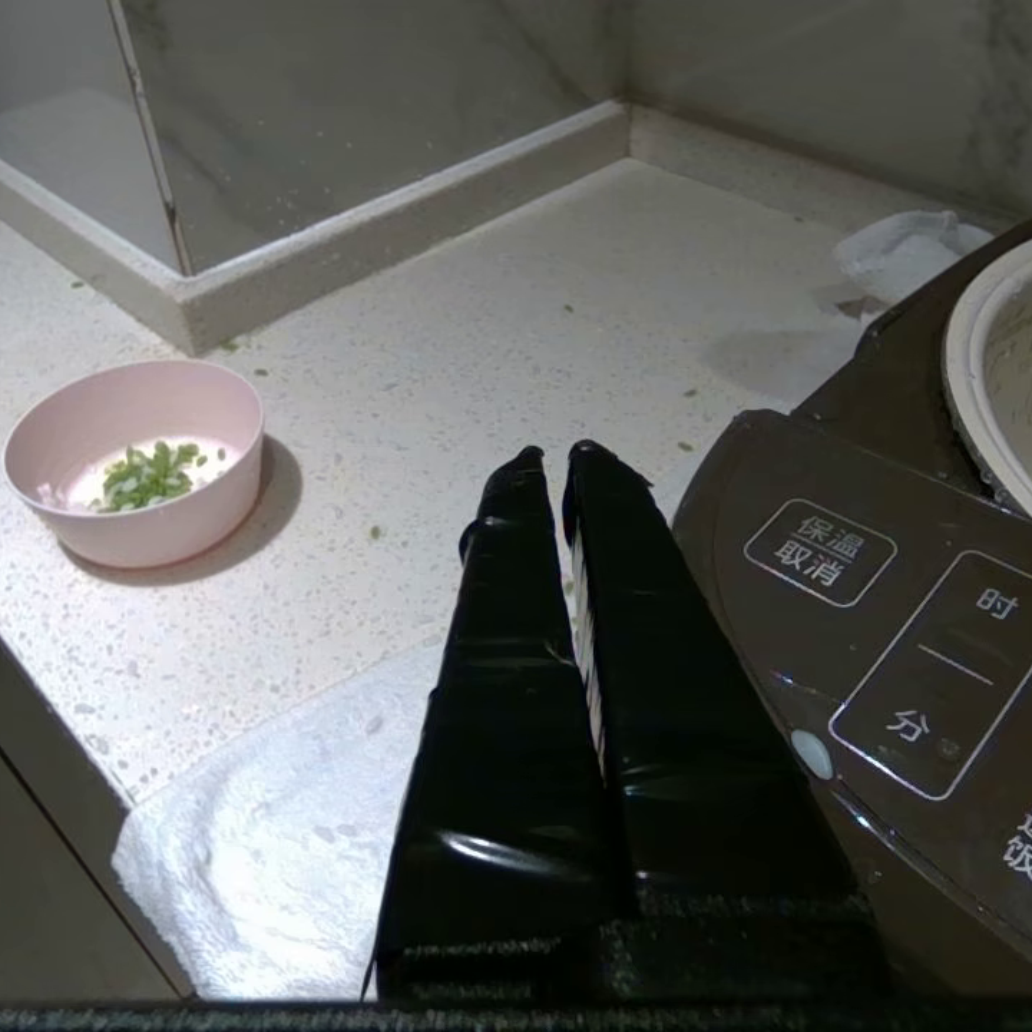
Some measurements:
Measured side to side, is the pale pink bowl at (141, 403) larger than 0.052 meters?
Yes
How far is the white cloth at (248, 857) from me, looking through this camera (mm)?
About 326 millimeters
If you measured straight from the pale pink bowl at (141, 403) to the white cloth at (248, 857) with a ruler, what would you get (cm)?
About 26.1 centimeters
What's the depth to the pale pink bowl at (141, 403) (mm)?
About 481 millimeters
